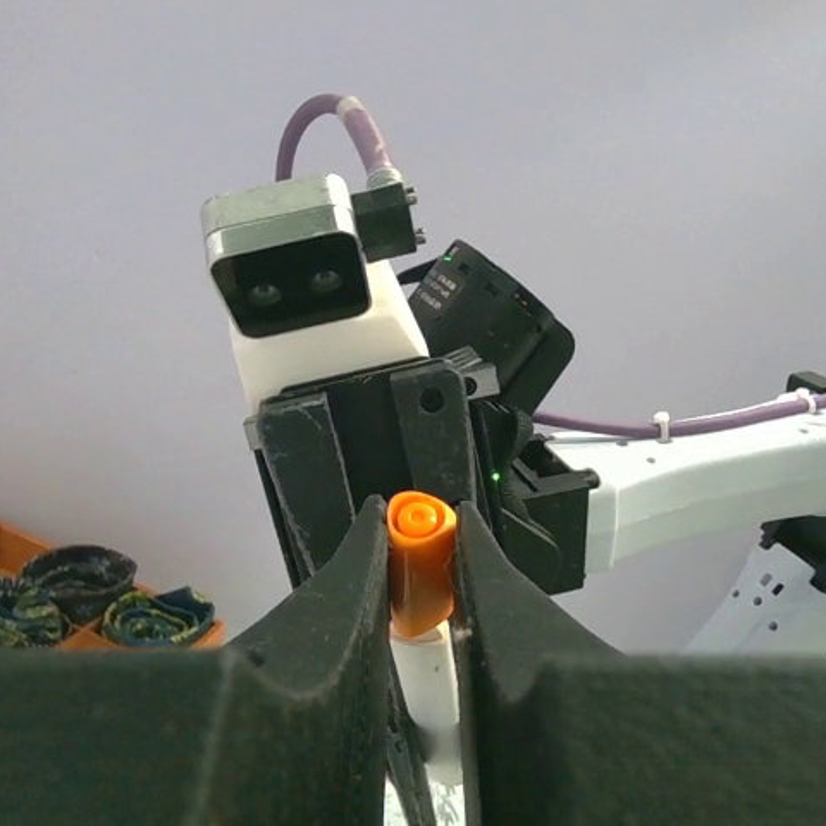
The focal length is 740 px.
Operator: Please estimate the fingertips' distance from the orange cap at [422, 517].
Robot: About 2.1 centimeters.
